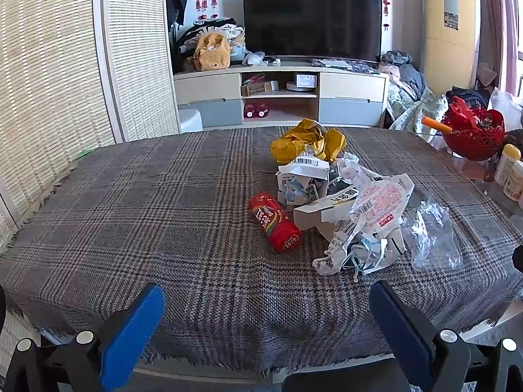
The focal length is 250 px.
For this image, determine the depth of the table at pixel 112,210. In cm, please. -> 37.4
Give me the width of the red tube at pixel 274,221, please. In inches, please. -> 1.4
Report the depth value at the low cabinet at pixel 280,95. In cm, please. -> 153.0
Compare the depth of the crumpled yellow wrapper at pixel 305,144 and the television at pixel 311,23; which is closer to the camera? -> crumpled yellow wrapper
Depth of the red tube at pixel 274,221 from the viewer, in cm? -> 30.0
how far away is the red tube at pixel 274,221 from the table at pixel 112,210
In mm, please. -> 284
